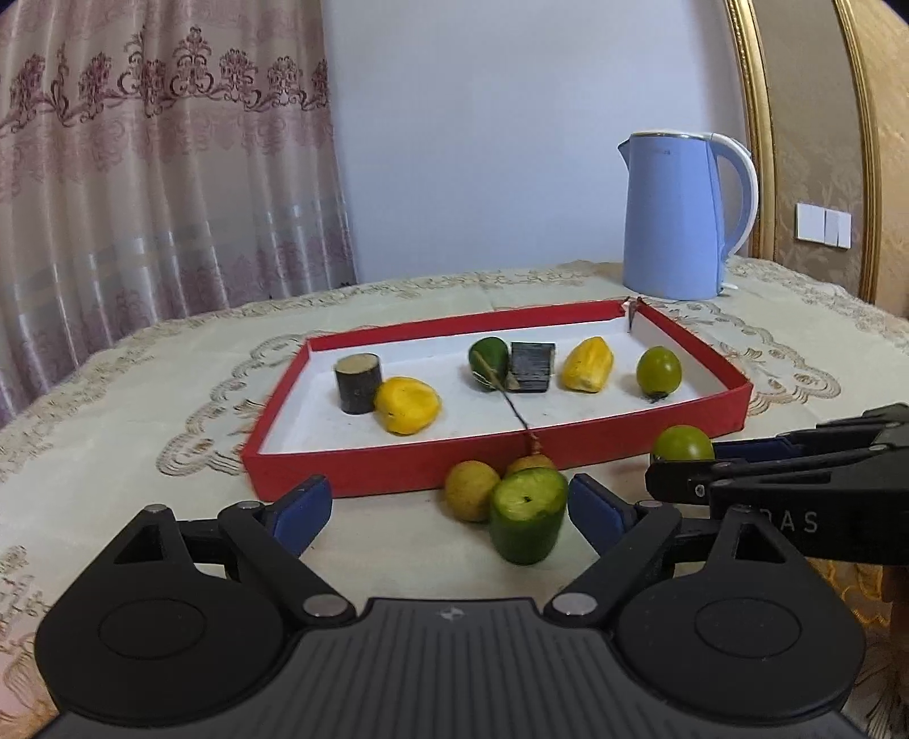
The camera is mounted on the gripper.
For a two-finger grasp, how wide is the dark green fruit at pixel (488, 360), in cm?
~3.0 centimetres
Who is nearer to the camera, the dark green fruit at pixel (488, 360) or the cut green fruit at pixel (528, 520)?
The cut green fruit
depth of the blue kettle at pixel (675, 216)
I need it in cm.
~48.0 centimetres
